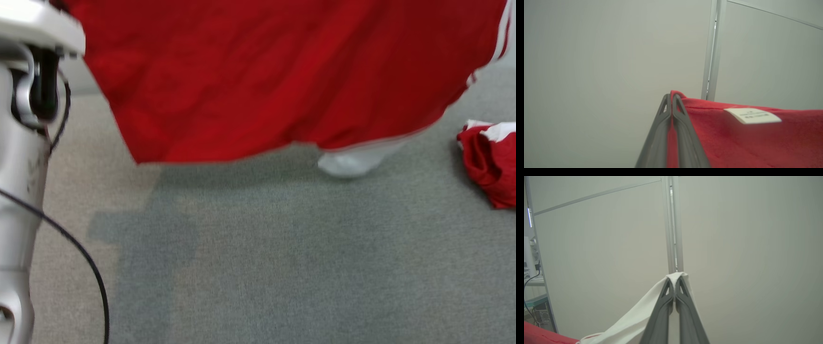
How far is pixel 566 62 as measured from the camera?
0.427m

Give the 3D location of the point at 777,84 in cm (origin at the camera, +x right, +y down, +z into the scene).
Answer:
(60.8, -3.2, 65.5)

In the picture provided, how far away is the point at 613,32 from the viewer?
452mm

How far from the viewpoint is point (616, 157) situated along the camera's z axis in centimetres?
50.4

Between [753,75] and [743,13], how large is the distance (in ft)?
1.029

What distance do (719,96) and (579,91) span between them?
62.4 centimetres

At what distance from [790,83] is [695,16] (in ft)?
2.294

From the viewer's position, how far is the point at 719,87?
1.907 feet

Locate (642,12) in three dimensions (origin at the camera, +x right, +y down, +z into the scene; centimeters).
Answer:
(-12.9, -32.1, 46.4)

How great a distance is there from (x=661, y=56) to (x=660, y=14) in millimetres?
174

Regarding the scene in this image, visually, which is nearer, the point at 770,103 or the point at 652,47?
the point at 652,47

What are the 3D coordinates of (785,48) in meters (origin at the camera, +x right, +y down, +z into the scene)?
(0.644, -0.239, 0.631)

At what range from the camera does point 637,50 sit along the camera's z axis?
48.2cm

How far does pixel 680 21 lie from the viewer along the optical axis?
1.645 ft

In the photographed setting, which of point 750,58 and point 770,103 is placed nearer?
point 750,58

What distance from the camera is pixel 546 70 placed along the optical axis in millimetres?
412

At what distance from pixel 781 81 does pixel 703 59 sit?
1.702 ft

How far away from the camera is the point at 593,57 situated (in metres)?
0.449

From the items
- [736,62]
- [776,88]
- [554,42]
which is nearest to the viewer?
[554,42]

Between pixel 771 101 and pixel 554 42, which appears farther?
pixel 771 101

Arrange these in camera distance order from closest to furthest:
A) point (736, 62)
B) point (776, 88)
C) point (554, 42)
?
point (554, 42) → point (736, 62) → point (776, 88)

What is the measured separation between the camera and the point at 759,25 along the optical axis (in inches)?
22.58

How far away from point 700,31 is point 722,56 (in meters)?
0.156
